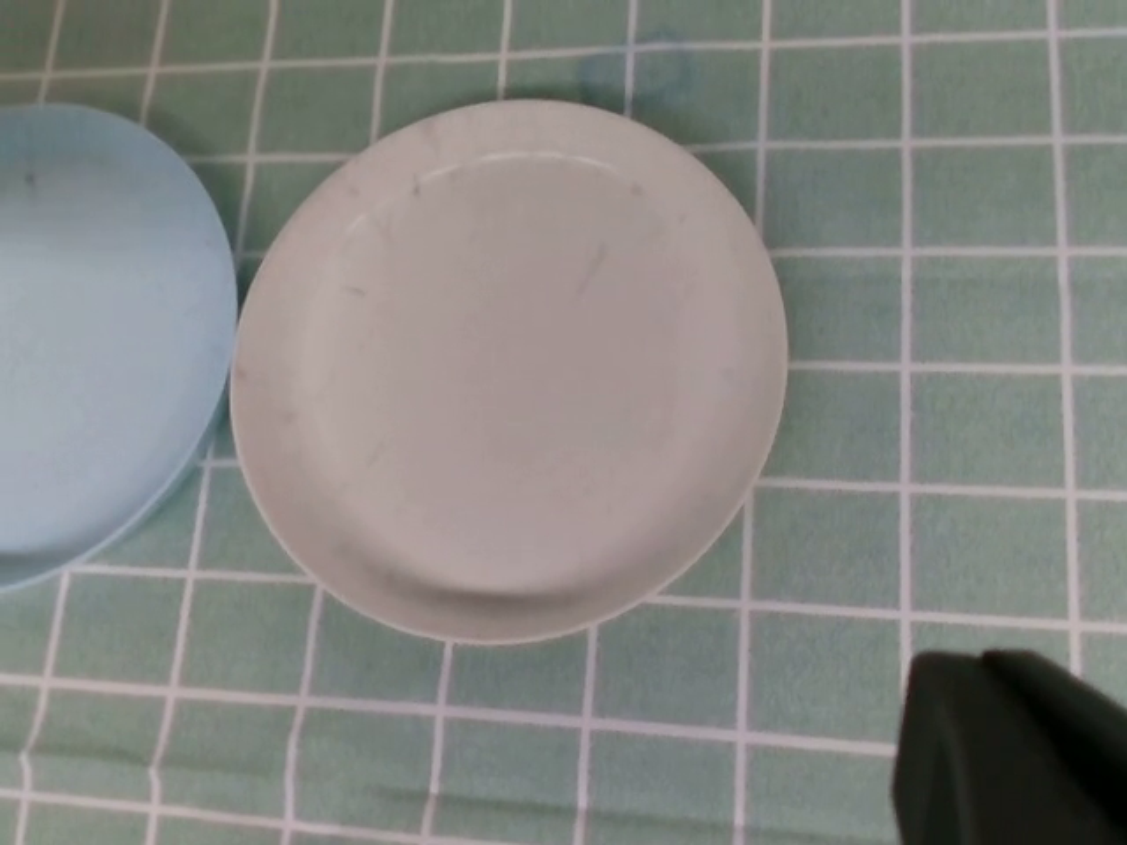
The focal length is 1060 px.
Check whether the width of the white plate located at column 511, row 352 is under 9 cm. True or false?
false
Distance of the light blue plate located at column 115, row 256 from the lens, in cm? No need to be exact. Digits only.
42
